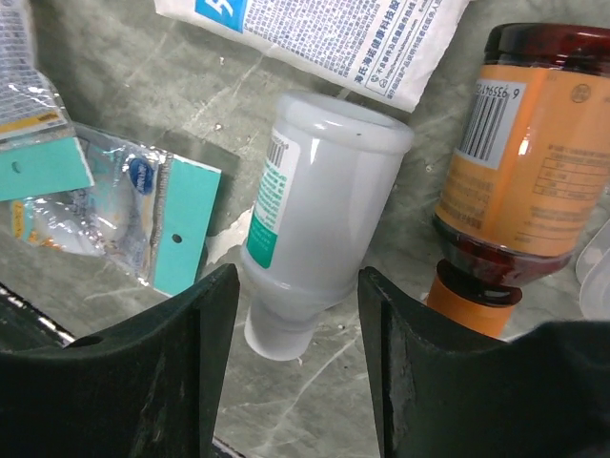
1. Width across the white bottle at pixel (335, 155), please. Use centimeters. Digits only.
4.1
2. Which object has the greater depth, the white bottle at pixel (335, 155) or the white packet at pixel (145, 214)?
white packet
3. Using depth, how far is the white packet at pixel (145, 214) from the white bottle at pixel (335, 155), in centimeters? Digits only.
9.9
